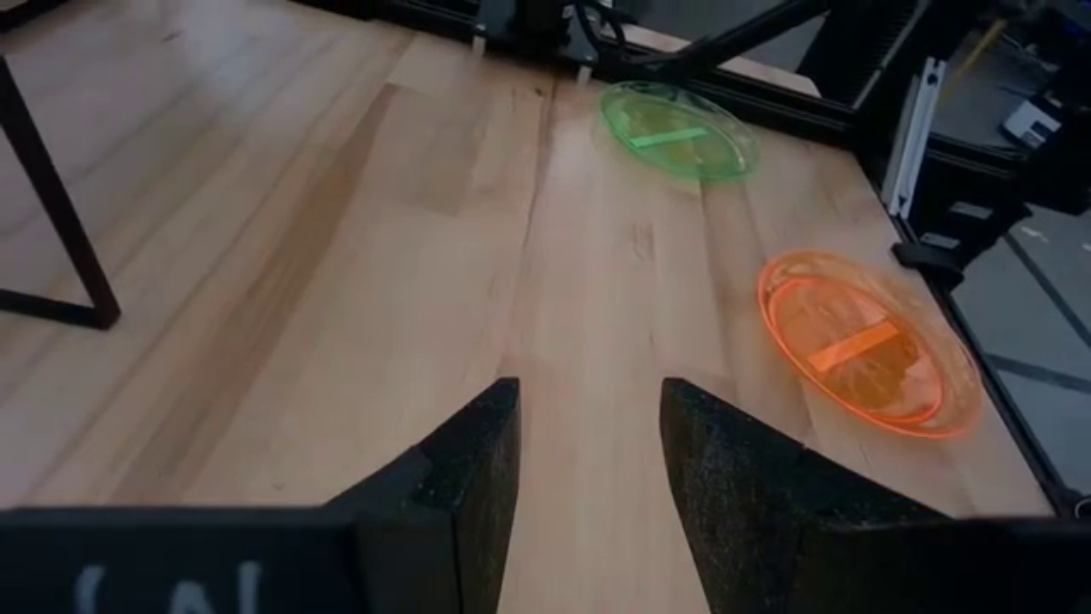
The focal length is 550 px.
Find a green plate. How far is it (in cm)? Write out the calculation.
Pixel: (684, 135)
Endpoints: (603, 94), (753, 169)
Size in the image = √((753 − 603)² + (169 − 94)²) = 168 px
Physical size ≈ 15.9 cm
Distance from the camera = focal length × physical size / size in the image = 550 × 15.9 / 168 = 52.1 cm
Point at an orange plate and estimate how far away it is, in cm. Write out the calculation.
Pixel: (861, 338)
Endpoints: (759, 291), (981, 402)
Size in the image = √((981 − 759)² + (402 − 291)²) = 248 px
Physical size ≈ 15.9 cm
Distance from the camera = focal length × physical size / size in the image = 550 × 15.9 / 248 = 35.3 cm
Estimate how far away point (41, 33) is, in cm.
39.3
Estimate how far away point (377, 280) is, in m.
0.315
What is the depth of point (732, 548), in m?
0.076
